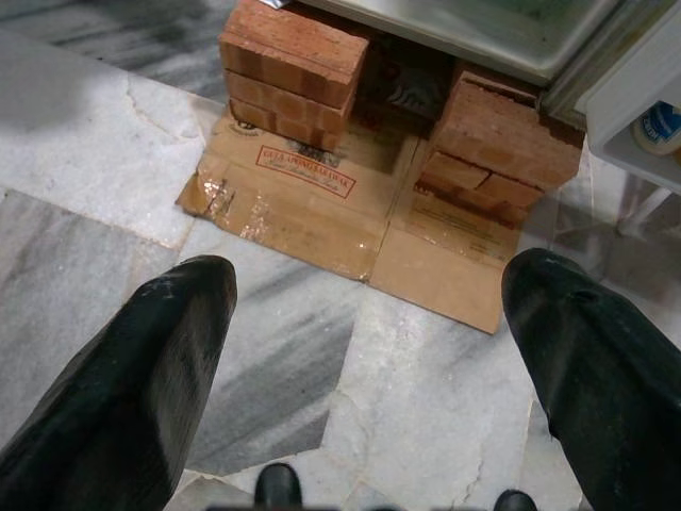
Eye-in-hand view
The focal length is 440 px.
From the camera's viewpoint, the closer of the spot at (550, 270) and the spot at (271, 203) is the spot at (550, 270).
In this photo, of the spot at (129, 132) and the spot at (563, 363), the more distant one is the spot at (129, 132).
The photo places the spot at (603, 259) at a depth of 0.80 m.
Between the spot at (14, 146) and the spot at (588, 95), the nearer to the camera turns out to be the spot at (588, 95).
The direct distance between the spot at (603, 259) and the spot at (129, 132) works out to 0.89 m.
